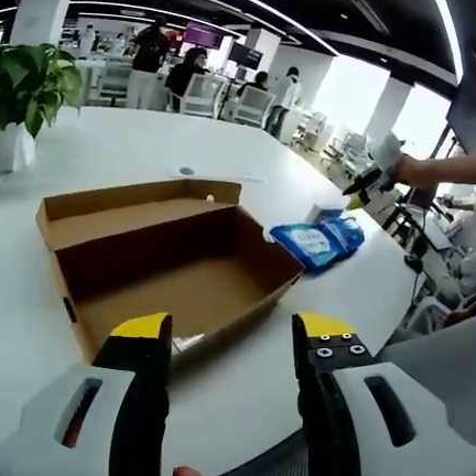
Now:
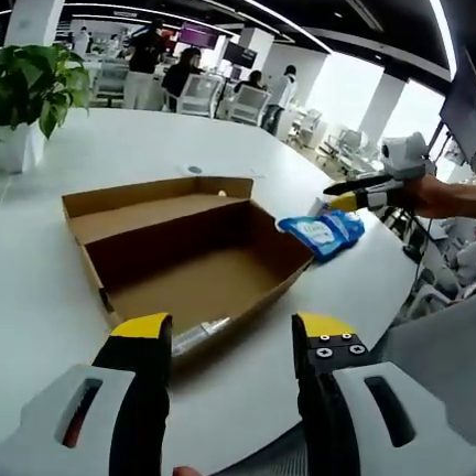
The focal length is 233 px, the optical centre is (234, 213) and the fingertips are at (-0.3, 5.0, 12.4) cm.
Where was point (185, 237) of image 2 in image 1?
[165, 245]
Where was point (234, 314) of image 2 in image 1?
[216, 327]
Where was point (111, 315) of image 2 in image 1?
[76, 326]
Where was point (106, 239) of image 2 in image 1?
[78, 246]
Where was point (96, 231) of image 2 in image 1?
[69, 237]
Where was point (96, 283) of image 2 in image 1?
[64, 292]
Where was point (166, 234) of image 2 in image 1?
[145, 240]
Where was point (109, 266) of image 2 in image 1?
[81, 274]
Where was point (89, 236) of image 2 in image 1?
[61, 242]
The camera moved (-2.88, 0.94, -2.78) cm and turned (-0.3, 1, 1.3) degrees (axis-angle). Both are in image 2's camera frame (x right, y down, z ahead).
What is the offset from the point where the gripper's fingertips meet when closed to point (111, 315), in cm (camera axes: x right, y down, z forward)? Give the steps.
Match in image 1: (76, 326)
Lens distortion: too large to triangulate
Depth: about 18.9 cm
Right of the camera: about -12.0 cm
Down from the camera: about 9.9 cm
From the fingertips = (right, down, depth) - fingertips = (-12.0, 9.9, 18.9) - (-0.3, 5.0, 12.4) = (-11.7, 4.9, 6.5) cm
Between the fingers? no
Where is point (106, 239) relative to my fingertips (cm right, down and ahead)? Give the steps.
Match in image 1: (78, 246)
Lens distortion: too large to triangulate
Depth: about 23.7 cm
Right of the camera: about -14.7 cm
Down from the camera: about 2.9 cm
From the fingertips = (right, down, depth) - fingertips = (-14.7, 2.9, 23.7) - (-0.3, 5.0, 12.4) = (-14.4, -2.1, 11.3) cm
Between the fingers? no
